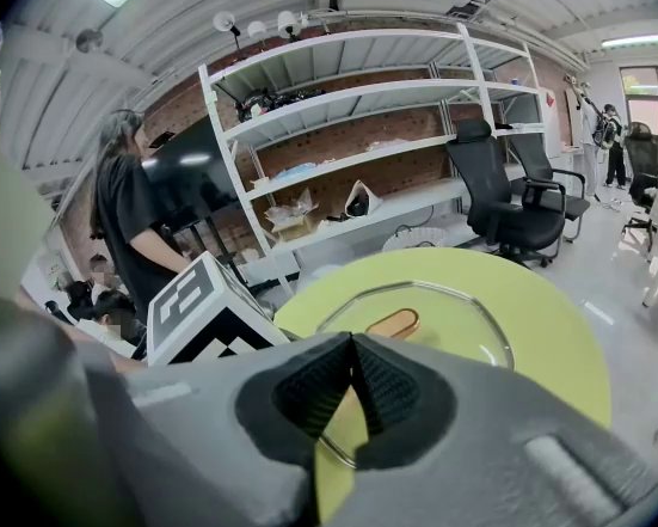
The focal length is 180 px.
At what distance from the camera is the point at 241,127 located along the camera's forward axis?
2.969 feet

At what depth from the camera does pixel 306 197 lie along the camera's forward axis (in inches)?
50.07

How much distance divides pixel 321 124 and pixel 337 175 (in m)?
0.513

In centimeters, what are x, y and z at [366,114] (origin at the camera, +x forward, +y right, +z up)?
(136.3, 32.9, 142.5)

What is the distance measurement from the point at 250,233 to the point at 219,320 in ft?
6.695

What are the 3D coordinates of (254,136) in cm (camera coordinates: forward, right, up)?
(115.5, -59.5, 95.4)

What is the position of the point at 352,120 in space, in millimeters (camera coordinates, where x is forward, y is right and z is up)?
(1445, 210, 1408)

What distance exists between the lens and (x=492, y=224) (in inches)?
30.15

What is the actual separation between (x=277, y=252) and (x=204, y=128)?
1121 mm

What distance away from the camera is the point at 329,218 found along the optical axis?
148.4 centimetres

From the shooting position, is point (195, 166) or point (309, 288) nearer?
point (309, 288)

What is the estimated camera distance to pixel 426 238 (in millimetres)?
1263

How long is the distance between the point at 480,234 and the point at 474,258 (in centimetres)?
96.6

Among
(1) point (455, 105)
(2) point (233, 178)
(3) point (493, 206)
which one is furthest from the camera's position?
(1) point (455, 105)

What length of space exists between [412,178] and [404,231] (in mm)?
858

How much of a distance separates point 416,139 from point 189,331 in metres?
2.232

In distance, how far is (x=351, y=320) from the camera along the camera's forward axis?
0.341 m

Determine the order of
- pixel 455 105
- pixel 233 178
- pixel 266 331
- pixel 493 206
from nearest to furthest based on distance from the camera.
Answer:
pixel 266 331 < pixel 493 206 < pixel 233 178 < pixel 455 105

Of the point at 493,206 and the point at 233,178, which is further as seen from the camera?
the point at 233,178

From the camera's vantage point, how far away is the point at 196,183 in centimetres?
123.7

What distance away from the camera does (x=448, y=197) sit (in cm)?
119.0

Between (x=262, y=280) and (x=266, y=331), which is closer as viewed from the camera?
(x=266, y=331)

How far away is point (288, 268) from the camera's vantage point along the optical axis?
2067 mm
